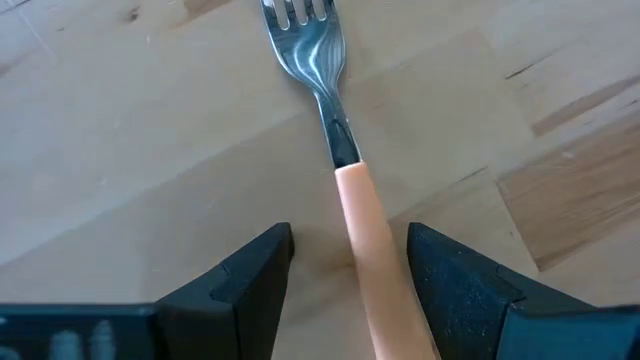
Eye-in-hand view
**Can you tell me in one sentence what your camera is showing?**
A metal fork with a peach-coloured handle lies on a wooden surface between my two dark gripper fingers.

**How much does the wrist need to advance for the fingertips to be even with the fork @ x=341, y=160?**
0.006 m

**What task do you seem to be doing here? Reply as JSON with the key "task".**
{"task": "picking up or putting down a fork"}

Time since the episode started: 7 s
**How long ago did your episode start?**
7 seconds ago

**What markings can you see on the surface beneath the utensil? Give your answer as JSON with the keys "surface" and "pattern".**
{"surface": "wood", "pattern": "joined strips in lighter and darker shades, with grain and dark streaks"}

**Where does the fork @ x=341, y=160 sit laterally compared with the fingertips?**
left 0.004 m

